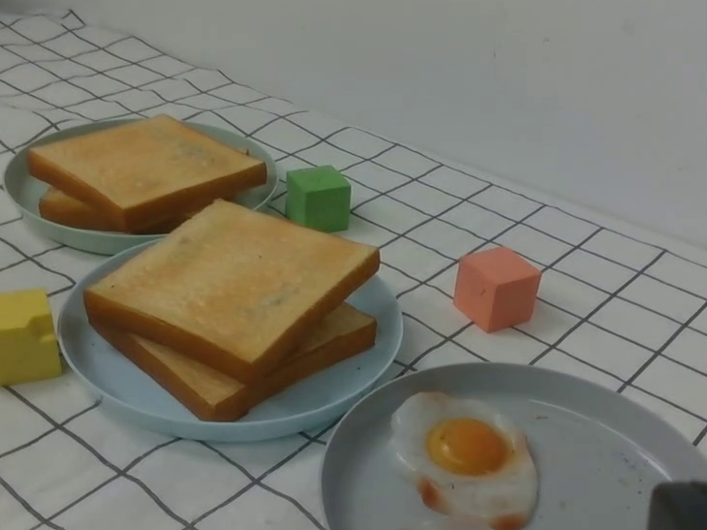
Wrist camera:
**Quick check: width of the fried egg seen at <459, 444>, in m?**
Somewhere near 0.073 m.

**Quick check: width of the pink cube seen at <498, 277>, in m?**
Somewhere near 0.048 m.

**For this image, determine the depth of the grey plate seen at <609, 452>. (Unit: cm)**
Depth: 44.2 cm.

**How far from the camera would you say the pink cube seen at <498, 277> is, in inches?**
Depth: 20.1 in.

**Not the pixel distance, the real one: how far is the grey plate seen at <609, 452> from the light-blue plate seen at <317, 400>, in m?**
approx 0.151 m

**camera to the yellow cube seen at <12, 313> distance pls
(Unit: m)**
Looks like 0.448 m.

